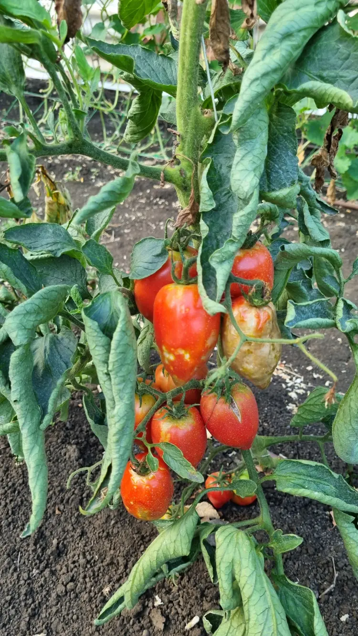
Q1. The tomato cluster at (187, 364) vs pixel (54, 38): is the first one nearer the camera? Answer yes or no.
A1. no

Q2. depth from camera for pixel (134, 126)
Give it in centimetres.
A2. 74.8cm or so.

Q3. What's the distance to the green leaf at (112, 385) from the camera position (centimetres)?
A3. Around 53.2cm.

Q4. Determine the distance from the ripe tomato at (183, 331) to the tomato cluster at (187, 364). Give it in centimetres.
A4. Straight line: 3.6cm.

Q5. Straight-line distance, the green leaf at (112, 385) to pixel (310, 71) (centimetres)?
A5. They're about 29.9cm apart.

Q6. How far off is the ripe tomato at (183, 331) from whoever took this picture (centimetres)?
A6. Its depth is about 60.5cm.

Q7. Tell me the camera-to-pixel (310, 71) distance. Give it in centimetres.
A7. Roughly 56.5cm.

